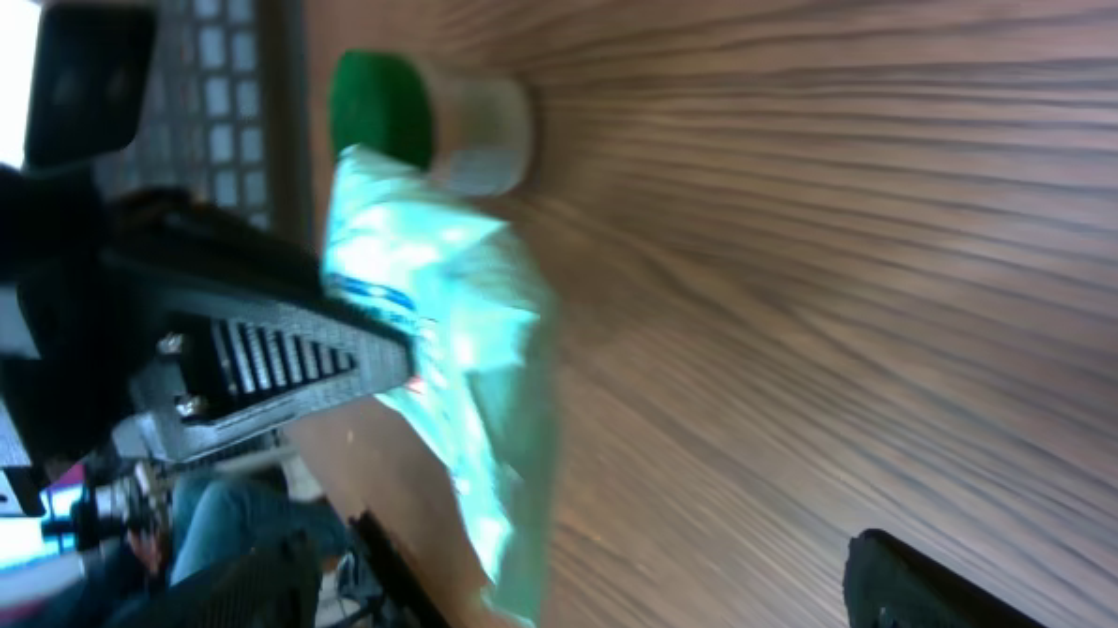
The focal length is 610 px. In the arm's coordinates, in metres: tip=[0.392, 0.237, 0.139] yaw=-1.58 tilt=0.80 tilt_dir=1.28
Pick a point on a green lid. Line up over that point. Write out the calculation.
Green lid: at (381, 115)
Spot straight below the gripper: (919, 372)
Gap right in the image ~ -0.200 m
Gap up in the image ~ 0.088 m
Image right, in the arm's axes = (cos(yaw), sin(yaw)) = (cos(-1.58), sin(-1.58)) = (-0.009, -1.000)
Image up, in the arm's axes = (-sin(yaw), cos(yaw)) = (1.000, -0.009)
Move = gap right * image right + gap up * image up = -0.200 * (-0.009, -1.000) + 0.088 * (1.000, -0.009) = (0.090, 0.199) m
Target = tip + move = (0.392, 0.237) + (0.090, 0.199) = (0.482, 0.436) m
Distance to move = sqrt(0.090**2 + 0.199**2) = 0.218 m
Already lined up (within 0.02 m)? 0.218 >= 0.02, so no
